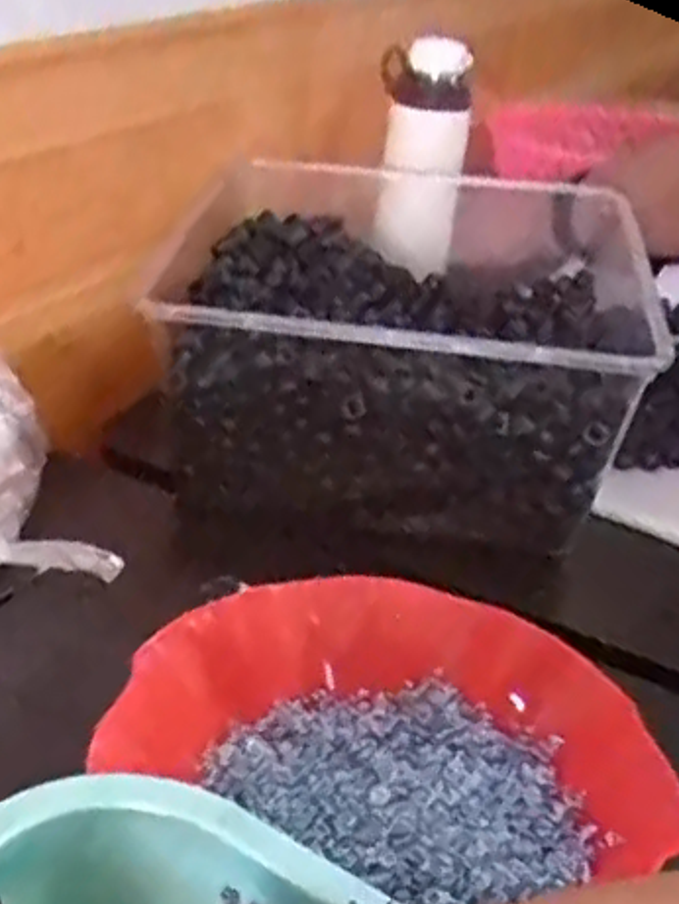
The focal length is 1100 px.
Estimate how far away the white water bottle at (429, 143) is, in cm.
94.6
